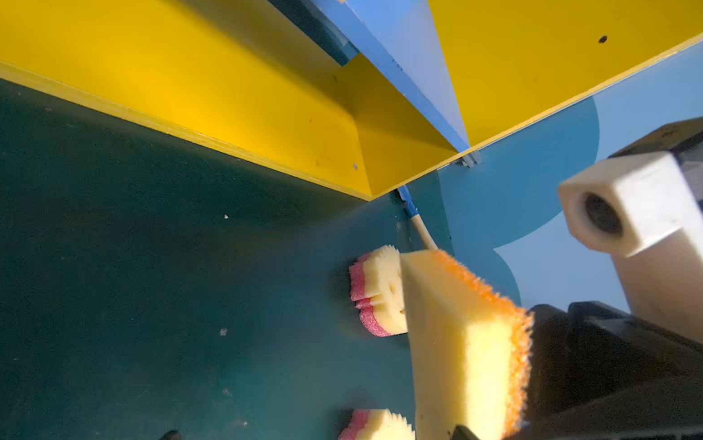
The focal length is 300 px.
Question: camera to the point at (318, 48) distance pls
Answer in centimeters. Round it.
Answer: 45 centimeters

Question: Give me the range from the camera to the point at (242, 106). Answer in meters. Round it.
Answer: 0.28 meters

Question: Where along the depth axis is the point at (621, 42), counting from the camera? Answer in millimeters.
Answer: 325 millimeters

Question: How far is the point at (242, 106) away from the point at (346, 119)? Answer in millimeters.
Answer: 192 millimeters

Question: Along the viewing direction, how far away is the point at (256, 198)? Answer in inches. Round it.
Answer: 11 inches

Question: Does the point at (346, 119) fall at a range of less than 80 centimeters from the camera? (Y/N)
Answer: Y

